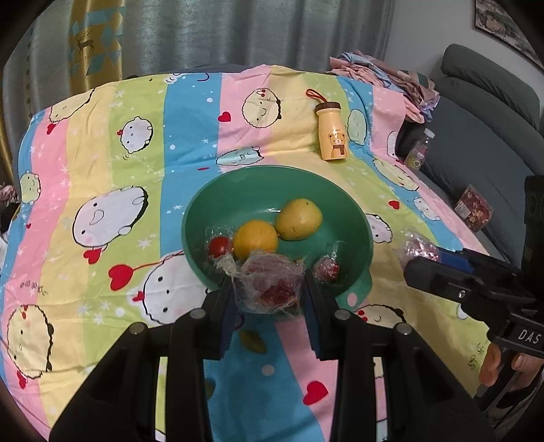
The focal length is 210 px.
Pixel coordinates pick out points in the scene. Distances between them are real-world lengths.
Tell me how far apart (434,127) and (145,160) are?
881mm

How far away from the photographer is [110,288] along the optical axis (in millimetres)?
201

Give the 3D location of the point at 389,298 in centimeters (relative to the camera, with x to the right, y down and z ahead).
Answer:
(15.7, 10.2, 23.6)

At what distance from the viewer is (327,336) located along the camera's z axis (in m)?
0.07

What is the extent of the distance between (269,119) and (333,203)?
26.6 centimetres

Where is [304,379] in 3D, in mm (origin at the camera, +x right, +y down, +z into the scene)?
(32, 159, 166)

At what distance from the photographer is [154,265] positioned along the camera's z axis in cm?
23.9

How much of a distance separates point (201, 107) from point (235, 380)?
1.511 ft

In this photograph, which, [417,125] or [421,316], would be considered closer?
[421,316]

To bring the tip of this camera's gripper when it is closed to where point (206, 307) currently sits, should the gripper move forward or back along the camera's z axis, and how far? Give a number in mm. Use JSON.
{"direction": "back", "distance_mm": 46}

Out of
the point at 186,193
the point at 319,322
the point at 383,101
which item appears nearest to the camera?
the point at 319,322

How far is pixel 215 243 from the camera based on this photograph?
0.25 meters

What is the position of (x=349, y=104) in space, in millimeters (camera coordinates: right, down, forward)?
(215, -333, 492)

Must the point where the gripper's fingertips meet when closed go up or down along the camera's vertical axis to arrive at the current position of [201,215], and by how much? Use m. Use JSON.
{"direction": "up", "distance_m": 0.043}

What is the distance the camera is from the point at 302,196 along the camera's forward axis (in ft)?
0.99

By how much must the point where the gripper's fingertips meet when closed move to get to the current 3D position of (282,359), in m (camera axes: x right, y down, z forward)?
(0.010, 0.107, 0.051)

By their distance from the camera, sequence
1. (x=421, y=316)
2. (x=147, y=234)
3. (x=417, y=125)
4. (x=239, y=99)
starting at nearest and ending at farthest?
(x=421, y=316), (x=147, y=234), (x=239, y=99), (x=417, y=125)

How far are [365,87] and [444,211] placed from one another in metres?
0.43

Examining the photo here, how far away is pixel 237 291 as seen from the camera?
100mm

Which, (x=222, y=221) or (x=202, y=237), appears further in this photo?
(x=222, y=221)

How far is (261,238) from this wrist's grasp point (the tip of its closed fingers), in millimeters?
106

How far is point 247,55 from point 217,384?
1.03 metres

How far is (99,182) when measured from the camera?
32.9 cm

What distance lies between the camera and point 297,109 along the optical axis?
0.44 meters

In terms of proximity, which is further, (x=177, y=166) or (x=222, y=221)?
(x=177, y=166)

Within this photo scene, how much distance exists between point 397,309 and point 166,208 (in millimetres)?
377

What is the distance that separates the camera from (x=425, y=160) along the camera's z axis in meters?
0.57
